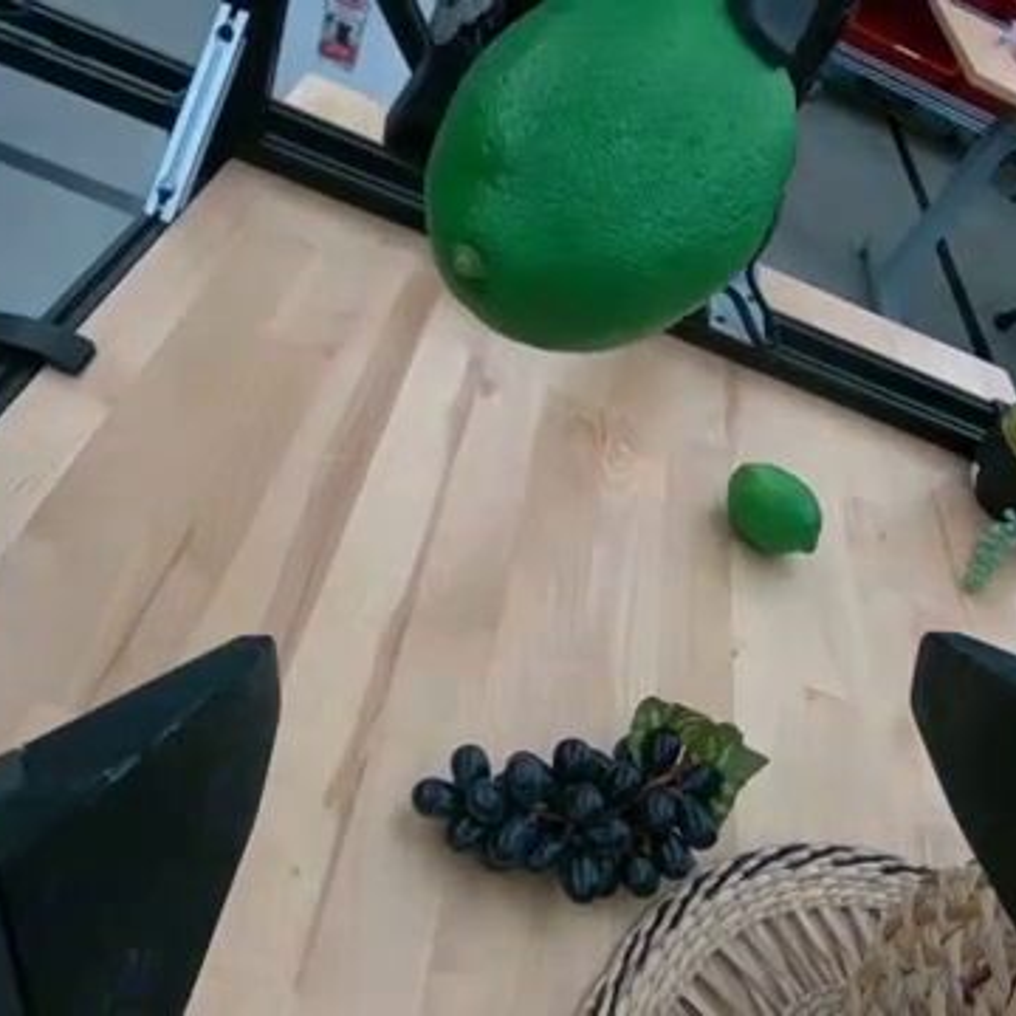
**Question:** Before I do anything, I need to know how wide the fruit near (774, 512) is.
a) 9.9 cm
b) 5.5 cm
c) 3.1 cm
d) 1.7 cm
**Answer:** b

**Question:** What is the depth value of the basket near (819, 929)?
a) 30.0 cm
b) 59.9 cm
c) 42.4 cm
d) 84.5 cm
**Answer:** c

